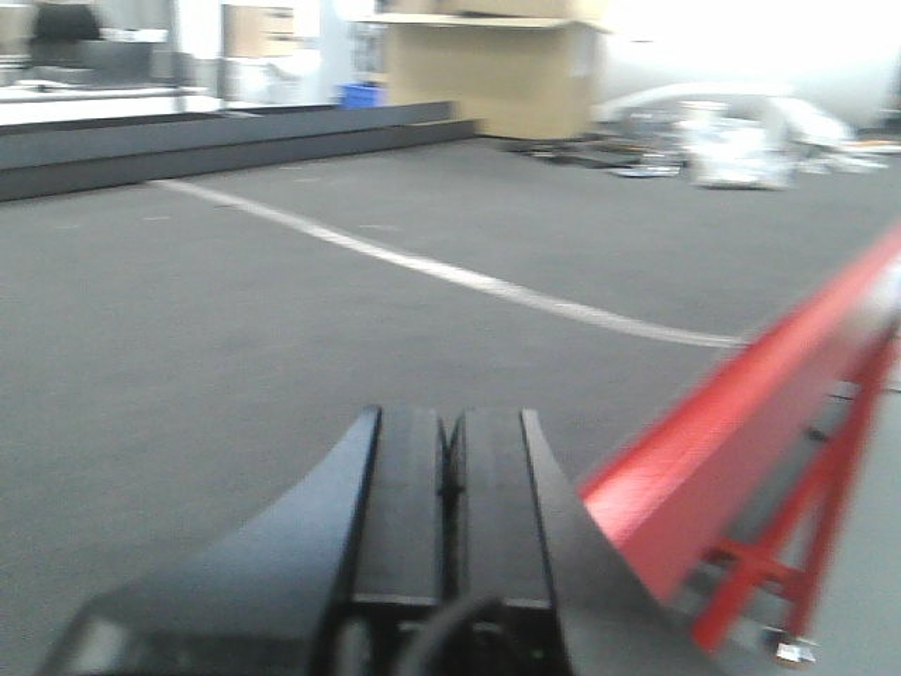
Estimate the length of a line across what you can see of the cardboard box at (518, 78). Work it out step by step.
Physical size ≈ 44.8 cm
Endpoints: (386, 74), (595, 81)
Size in the image = sqrt((595 - 386)^2 + (81 - 74)^2) = 209 px
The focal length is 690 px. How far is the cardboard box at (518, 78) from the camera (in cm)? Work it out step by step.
Distance = focal length * physical size / size in the image = 690 * 44.8 / 209 = 147.9 cm
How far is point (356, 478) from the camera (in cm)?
10.0
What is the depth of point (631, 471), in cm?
37.0
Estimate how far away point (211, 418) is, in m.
0.396
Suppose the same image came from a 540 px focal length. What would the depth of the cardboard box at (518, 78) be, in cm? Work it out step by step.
Distance = focal length * physical size / size in the image = 540 * 44.8 / 209 = 115.8 cm
